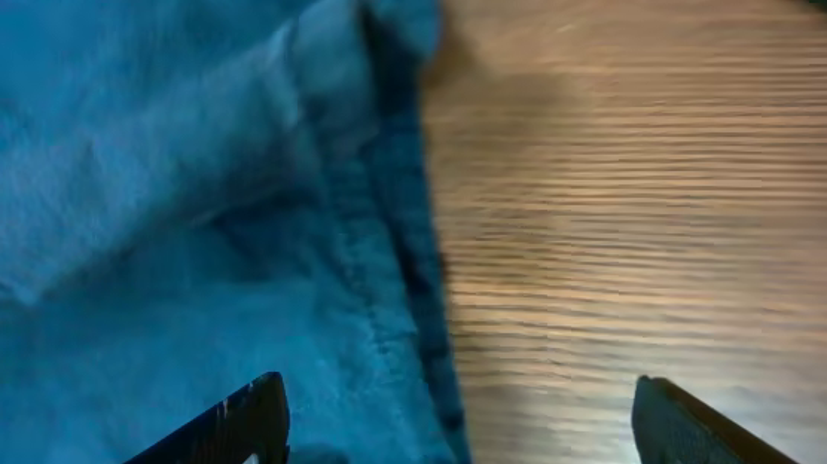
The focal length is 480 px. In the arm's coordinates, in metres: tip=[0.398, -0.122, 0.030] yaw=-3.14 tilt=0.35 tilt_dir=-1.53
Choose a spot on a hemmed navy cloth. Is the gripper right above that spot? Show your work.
Hemmed navy cloth: at (219, 240)
Where the gripper would land: (473, 335)
Gap right in the image ~ -0.074 m
Gap up in the image ~ 0.025 m
Image right, in the arm's axes = (cos(yaw), sin(yaw)) = (cos(-3.14), sin(-3.14)) = (-1.000, -0.002)
Image up, in the arm's axes = (-sin(yaw), cos(yaw)) = (0.002, -1.000)
Move = gap right * image right + gap up * image up = -0.074 * (-1.000, -0.002) + 0.025 * (0.002, -1.000) = (0.074, -0.025) m
Target = tip + move = (0.398, -0.122) + (0.074, -0.025) = (0.472, -0.147) m
Length of the move = sqrt(0.074**2 + (-0.025)**2) = 0.078 m
Lined up (within 0.02 m)? 0.078 >= 0.02, so no
